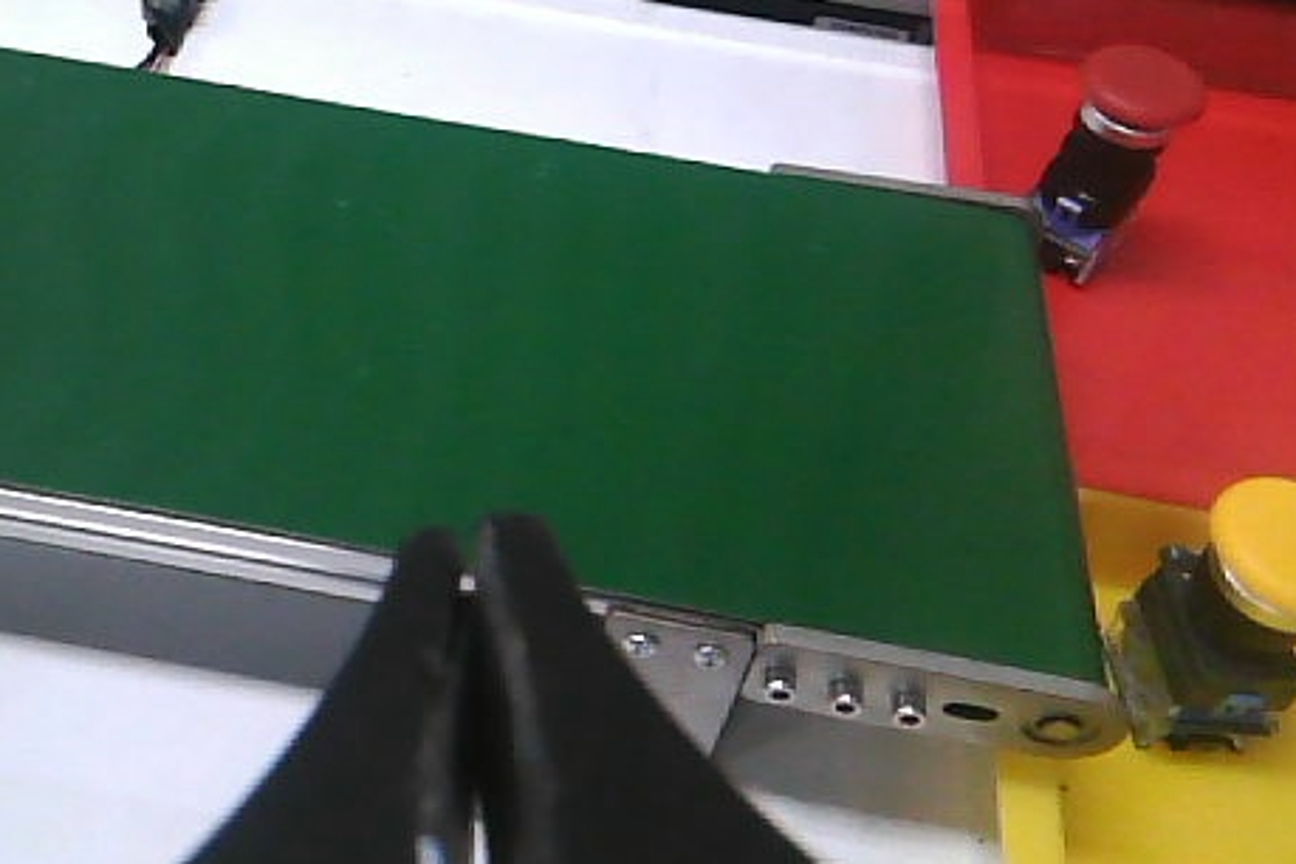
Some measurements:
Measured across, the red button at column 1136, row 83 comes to 0.036 m.
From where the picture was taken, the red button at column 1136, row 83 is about 0.436 m away.
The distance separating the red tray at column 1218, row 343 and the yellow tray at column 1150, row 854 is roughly 0.188 m.
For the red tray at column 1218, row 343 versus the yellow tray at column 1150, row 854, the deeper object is the red tray.
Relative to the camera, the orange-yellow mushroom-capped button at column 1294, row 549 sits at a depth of 0.319 m.
